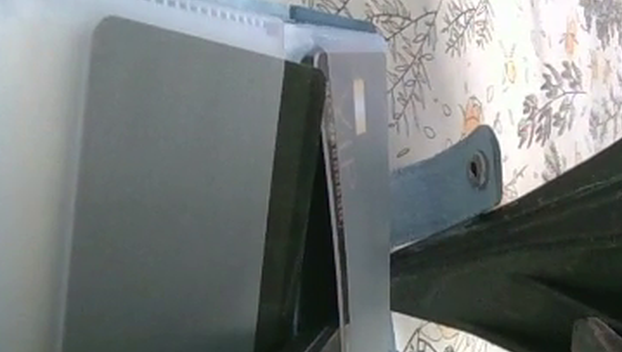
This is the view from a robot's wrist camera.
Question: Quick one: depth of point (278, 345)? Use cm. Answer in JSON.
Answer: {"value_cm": 12.2}

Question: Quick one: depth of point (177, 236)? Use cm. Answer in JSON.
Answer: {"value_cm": 10.0}

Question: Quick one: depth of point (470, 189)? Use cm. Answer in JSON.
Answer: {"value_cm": 18.8}

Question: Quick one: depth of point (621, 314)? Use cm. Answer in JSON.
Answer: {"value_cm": 18.6}

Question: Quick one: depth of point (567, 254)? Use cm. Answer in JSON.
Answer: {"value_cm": 17.9}

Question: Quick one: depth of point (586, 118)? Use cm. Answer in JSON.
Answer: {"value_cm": 38.9}

